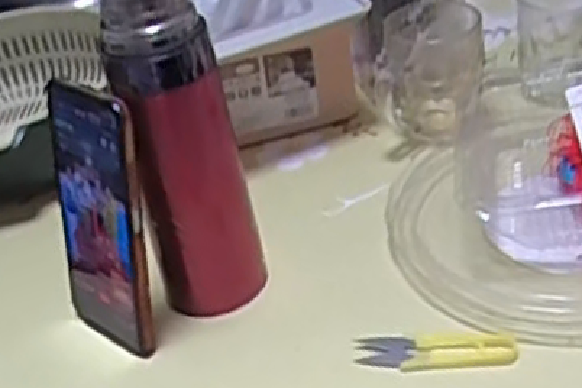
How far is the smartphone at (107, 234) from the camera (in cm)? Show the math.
Edge pixels: (86, 85), (121, 346)
Actual size parallel to the image plane ≈ 15.8 cm
Size in the image = √((121 - 86)² + (346 - 85)²) = 263 px
Focal length ≈ 930 px
Depth = focal length × actual size / size in the image = 930 × 15.8 / 263 = 55.9 cm
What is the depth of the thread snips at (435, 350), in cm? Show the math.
Edge pixels: (357, 358), (518, 351)
Actual size parallel to the image plane ≈ 9.5 cm
Size in the image = √((518 - 357)² + (358 - 351)²) = 161 px
Depth = focal length × actual size / size in the image = 930 × 9.5 / 161 = 54.9 cm
